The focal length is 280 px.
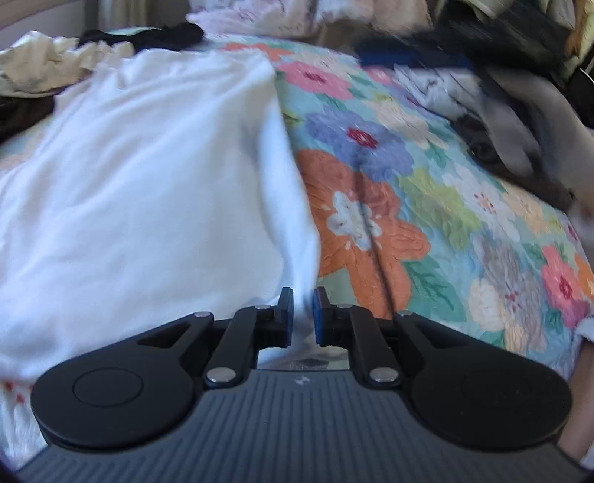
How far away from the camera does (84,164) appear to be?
19.9 cm

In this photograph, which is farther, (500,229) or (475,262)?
(500,229)

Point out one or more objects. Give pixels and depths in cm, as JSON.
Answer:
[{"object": "floral quilted bedspread", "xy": [438, 208], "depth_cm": 30.4}, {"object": "white cotton garment", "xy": [134, 178], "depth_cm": 20.1}]

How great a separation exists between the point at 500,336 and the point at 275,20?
0.874m

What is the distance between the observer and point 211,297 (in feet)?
0.537

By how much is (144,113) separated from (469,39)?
32.5 centimetres

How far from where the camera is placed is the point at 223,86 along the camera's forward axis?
322mm

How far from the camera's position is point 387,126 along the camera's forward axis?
416 millimetres

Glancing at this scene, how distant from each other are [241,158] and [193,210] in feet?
0.257

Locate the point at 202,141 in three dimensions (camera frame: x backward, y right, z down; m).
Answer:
(-0.240, -0.092, -0.084)

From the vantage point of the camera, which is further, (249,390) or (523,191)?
(523,191)

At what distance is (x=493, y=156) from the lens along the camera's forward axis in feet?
1.328

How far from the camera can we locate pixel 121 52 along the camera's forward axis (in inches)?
13.40

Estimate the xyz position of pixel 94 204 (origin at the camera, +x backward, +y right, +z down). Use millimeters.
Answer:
(-178, -166, -21)

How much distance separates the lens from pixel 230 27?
615 mm

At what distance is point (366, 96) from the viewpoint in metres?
0.489

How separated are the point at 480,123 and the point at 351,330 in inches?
23.97
